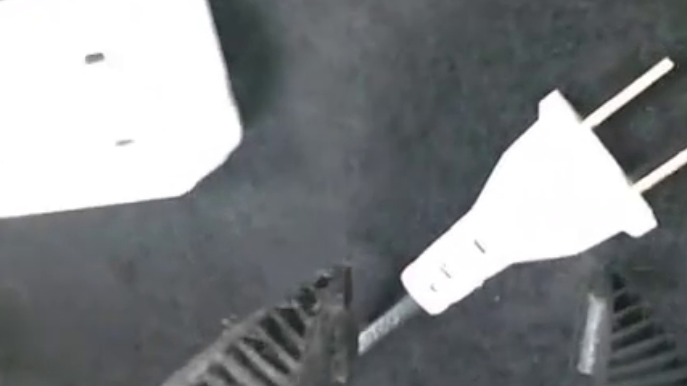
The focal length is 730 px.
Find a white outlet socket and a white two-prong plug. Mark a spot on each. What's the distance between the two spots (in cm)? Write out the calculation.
White outlet socket: at (74, 97), depth ≈ 9.8 cm
White two-prong plug: at (557, 195), depth ≈ 10.8 cm
Offset across the image ≈ 6.8 cm
Depth offset = 10.8 − 9.8 = 1.0 cm
Total distance = √(offset across the image² + depth offset²) = √(6.8² + 1.0²) = 6.9 cm
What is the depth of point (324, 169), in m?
0.120
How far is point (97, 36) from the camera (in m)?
0.094
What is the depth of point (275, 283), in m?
0.131
